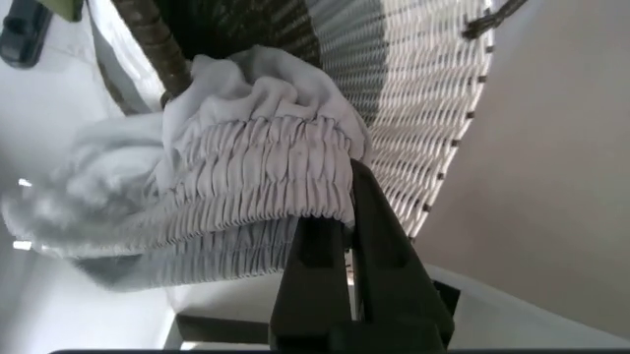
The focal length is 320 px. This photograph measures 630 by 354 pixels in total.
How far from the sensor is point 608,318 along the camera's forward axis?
1.870 feet

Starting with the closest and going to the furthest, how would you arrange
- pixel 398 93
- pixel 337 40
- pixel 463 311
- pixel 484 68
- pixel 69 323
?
pixel 484 68, pixel 398 93, pixel 337 40, pixel 69 323, pixel 463 311

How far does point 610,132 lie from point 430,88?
55.4 centimetres

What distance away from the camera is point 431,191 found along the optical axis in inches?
11.54

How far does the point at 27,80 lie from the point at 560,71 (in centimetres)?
103.2

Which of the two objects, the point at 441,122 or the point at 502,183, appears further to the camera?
the point at 502,183

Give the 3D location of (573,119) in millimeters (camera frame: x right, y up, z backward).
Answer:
(567, 129, -680)

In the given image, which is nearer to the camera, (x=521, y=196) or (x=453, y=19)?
(x=453, y=19)

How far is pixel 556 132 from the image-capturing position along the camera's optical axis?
697 millimetres

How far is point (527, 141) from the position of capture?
0.736 meters

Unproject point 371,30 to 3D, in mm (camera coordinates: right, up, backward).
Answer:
(76, 191, -408)

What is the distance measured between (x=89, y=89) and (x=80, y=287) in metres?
0.335

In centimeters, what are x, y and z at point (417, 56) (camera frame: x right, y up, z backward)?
(11.9, 13.9, -36.0)

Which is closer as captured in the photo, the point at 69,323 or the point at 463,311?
the point at 69,323

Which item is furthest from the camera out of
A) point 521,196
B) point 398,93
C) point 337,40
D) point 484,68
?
point 521,196

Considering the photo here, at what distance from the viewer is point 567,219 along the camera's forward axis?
64.9 centimetres

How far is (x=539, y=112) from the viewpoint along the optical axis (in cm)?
73.0

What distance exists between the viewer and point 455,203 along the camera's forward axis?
82.5cm

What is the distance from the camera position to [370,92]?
42.2 centimetres

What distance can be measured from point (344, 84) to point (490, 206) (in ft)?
1.730

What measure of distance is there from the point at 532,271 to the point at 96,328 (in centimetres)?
86.7

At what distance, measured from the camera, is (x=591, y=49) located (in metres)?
0.687

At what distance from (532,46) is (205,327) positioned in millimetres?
996
